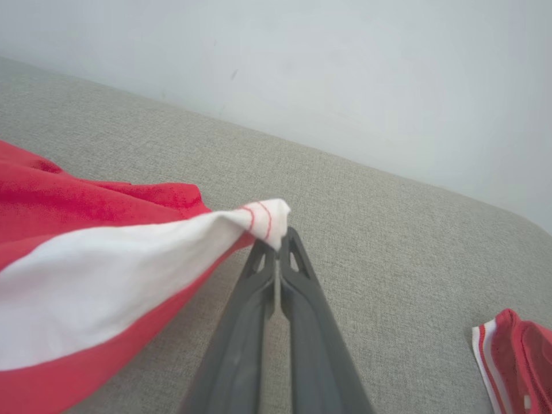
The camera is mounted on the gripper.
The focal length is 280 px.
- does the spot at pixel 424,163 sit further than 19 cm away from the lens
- Yes
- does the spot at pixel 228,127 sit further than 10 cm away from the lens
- Yes
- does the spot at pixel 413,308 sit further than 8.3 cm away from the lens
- Yes
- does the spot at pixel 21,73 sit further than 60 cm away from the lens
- No
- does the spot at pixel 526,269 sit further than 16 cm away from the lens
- Yes
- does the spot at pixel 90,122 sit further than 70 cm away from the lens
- No
